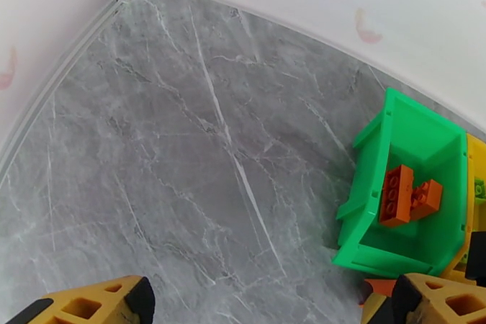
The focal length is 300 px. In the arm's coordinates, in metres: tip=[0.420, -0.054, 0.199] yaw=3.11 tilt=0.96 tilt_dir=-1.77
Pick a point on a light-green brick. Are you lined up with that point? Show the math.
Light-green brick: pixel (480, 189)
Going straight down, the gripper lands at: (226, 286)
Error right in the picture ≈ 0.340 m
Error up in the picture ≈ 0.102 m
Picture right, in the arm's axes = (cos(yaw), sin(yaw)) = (cos(3.11), sin(3.11)) = (-1.000, 0.032)
Picture up, in the arm's axes = (-sin(yaw), cos(yaw)) = (-0.032, -1.000)
Move = error right * picture right + error up * picture up = 0.340 * (-1.000, 0.032) + 0.102 * (-0.032, -1.000) = (-0.343, -0.091) m
Target = tip + move = (0.420, -0.054) + (-0.343, -0.091) = (0.077, -0.145) m
Length of the move = sqrt((-0.343)^2 + (-0.091)^2) = 0.355 m
Lined up (within 0.02 m)? 0.355 >= 0.02, so no
